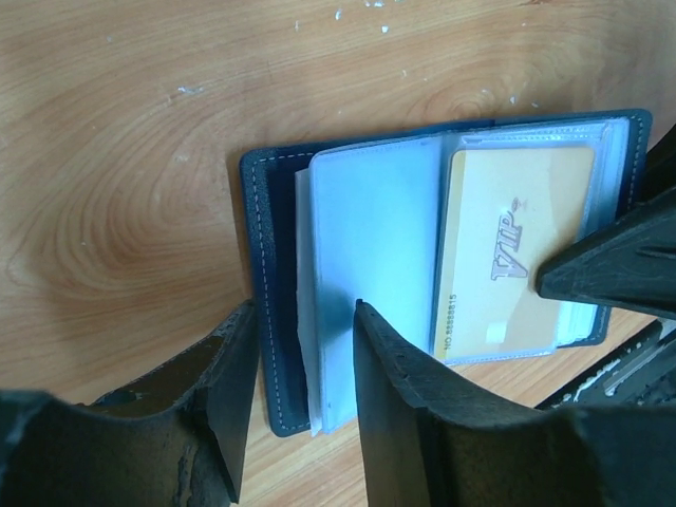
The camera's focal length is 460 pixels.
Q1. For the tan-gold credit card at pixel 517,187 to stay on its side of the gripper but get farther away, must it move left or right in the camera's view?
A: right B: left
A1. A: right

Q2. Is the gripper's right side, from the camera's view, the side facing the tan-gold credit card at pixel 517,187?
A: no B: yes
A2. B: yes

